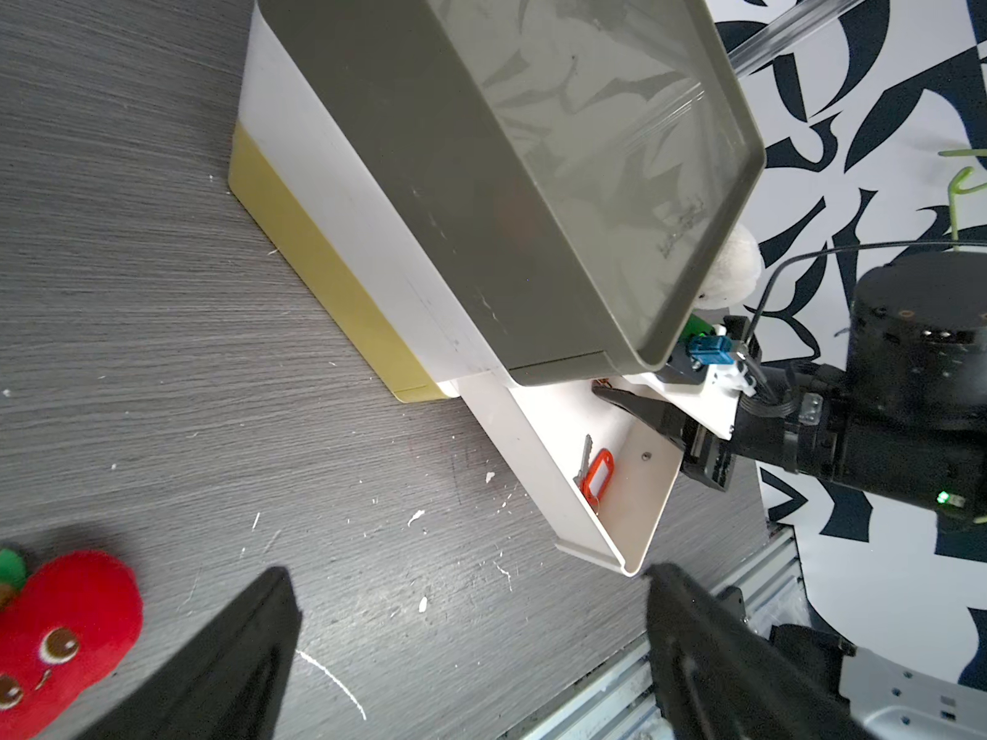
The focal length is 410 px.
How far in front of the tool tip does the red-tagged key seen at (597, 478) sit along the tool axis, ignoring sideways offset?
Approx. 19.9 cm
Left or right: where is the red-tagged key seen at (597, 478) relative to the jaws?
Right
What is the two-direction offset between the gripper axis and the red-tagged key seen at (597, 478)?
Right: 10.9 cm, then down: 15.0 cm
